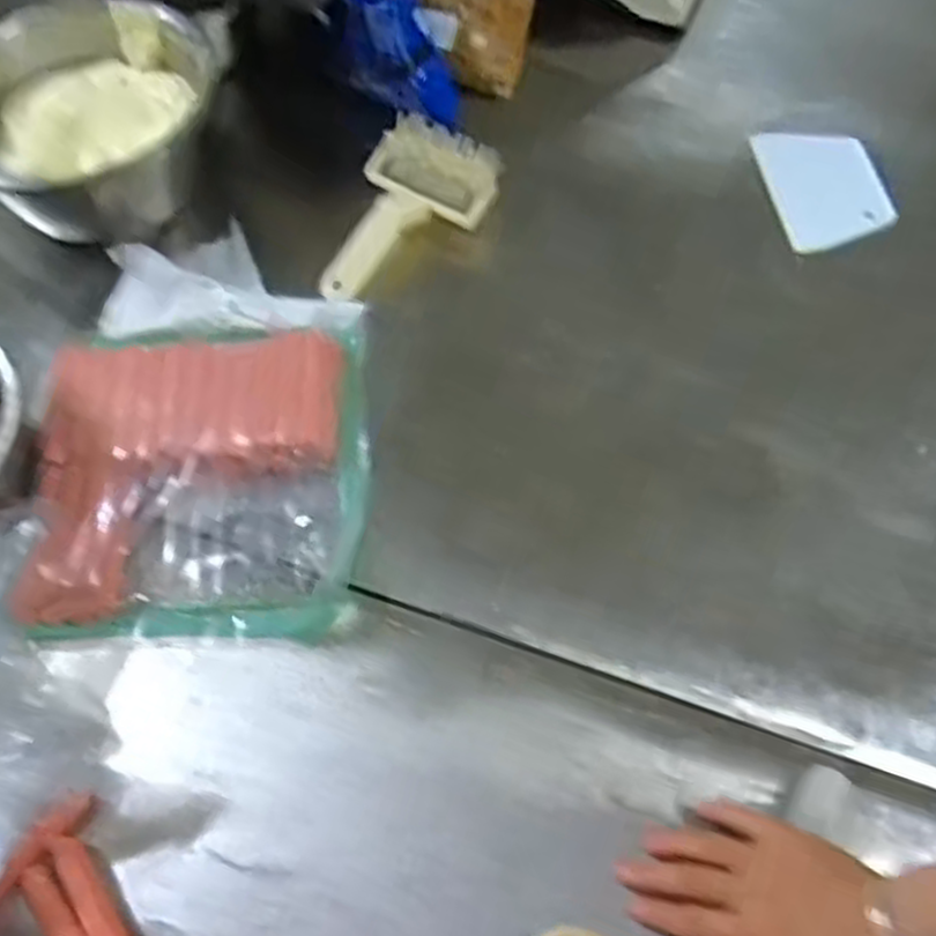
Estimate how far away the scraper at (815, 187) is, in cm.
85.3
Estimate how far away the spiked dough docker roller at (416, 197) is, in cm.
81.2
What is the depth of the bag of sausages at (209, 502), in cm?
70.0
